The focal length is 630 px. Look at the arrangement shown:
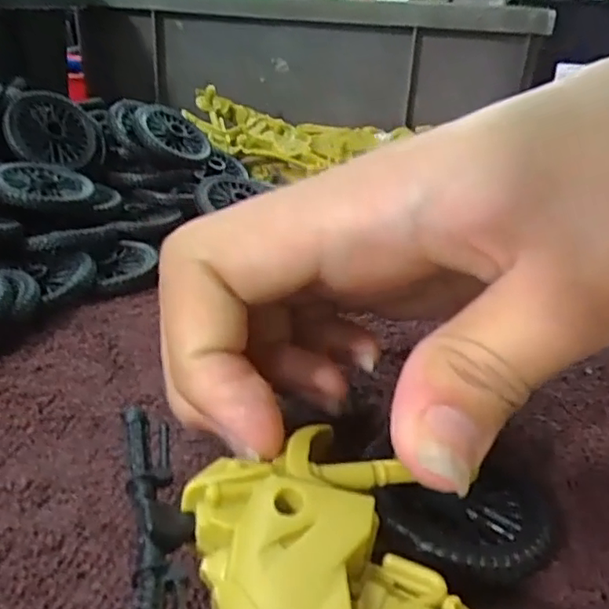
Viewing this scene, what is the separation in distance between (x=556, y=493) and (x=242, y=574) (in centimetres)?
7.8

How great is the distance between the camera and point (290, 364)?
0.148 meters

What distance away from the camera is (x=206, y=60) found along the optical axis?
460 millimetres

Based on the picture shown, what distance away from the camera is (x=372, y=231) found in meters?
0.112

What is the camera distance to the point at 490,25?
0.401 m

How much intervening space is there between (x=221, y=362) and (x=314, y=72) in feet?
1.216

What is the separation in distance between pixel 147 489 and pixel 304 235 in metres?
0.053

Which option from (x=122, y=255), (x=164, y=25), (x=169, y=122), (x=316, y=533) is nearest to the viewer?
(x=316, y=533)

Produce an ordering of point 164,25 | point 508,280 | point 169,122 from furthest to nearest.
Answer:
1. point 164,25
2. point 169,122
3. point 508,280

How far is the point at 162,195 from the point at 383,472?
0.633 ft

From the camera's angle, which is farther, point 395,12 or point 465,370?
point 395,12

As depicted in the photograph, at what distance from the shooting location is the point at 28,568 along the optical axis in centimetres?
11.4

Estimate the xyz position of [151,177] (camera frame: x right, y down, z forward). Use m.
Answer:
(-0.068, -0.056, 0.278)

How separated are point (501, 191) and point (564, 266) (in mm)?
17

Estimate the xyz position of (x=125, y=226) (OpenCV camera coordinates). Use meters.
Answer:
(-0.071, -0.031, 0.250)

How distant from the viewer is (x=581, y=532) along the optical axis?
12.9 centimetres

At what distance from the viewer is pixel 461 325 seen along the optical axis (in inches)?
4.74

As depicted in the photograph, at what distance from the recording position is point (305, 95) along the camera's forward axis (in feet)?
1.515

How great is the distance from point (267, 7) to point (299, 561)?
410 millimetres

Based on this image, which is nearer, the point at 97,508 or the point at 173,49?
the point at 97,508

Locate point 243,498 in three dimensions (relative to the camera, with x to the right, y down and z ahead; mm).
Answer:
(-10, 33, 105)

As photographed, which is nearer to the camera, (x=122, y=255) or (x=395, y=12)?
(x=122, y=255)

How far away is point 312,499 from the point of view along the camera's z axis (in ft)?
0.325
